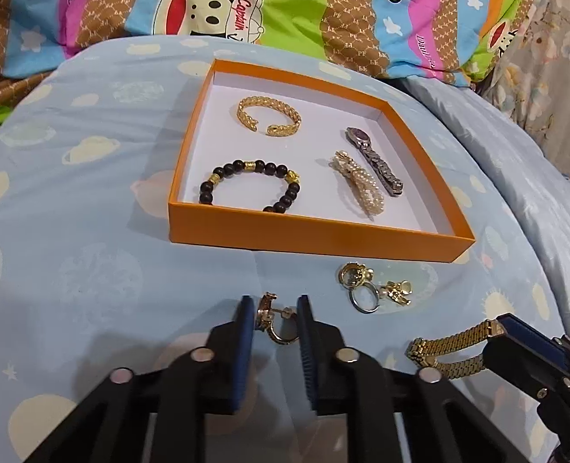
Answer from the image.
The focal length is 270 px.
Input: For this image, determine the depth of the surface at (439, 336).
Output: It's 14.9 centimetres away.
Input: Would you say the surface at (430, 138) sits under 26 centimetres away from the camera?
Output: No
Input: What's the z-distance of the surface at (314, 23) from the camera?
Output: About 45.9 centimetres from the camera.
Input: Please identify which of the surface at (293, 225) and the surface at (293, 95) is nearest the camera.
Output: The closer one is the surface at (293, 225).
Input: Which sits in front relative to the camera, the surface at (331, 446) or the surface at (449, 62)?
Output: the surface at (331, 446)
